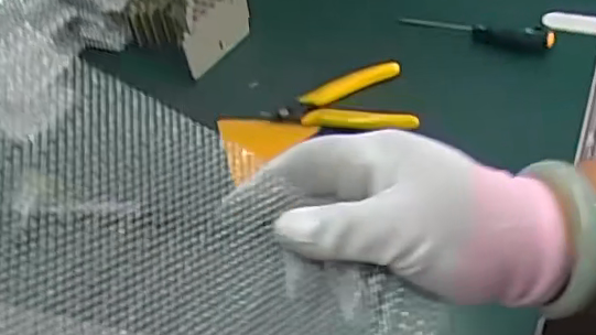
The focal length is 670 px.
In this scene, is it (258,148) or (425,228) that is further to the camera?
(258,148)

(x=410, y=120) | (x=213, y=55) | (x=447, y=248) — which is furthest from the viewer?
(x=213, y=55)

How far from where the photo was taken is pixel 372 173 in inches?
11.18

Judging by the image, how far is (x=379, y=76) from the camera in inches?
22.40

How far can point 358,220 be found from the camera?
272 mm

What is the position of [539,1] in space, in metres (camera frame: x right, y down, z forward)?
(0.247, -0.170, 0.676)

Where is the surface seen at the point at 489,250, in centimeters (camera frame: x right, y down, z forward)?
(7.8, 3.4, 27.0)

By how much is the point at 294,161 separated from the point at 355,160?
0.026 metres

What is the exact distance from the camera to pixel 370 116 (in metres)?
0.527

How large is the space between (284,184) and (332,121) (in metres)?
0.243

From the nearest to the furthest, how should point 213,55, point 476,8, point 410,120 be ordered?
point 410,120
point 213,55
point 476,8

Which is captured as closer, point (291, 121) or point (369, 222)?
point (369, 222)

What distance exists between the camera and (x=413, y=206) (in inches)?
10.66

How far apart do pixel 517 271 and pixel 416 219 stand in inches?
2.01

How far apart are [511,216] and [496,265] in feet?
0.069

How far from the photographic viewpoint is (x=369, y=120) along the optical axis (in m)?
0.525

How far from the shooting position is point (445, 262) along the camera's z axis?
26.6 centimetres

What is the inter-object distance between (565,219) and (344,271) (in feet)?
0.324

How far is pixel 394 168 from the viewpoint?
0.926ft

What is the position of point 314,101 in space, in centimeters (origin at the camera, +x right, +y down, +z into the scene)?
(1.4, -5.5, 55.8)

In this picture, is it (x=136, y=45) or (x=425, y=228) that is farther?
(x=136, y=45)

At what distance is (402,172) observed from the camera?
28.2 centimetres
